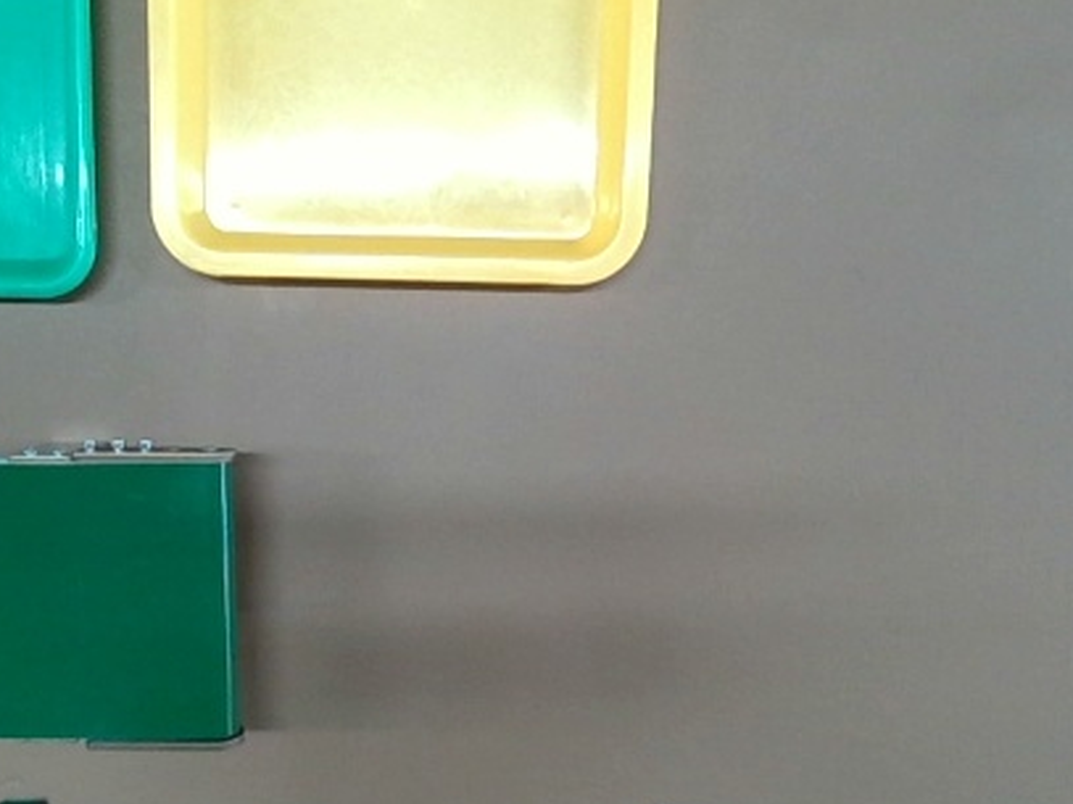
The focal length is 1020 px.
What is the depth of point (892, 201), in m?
0.567
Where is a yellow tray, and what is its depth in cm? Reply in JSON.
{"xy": [407, 11], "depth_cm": 55.2}
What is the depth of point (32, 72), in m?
0.558
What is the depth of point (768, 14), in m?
0.553
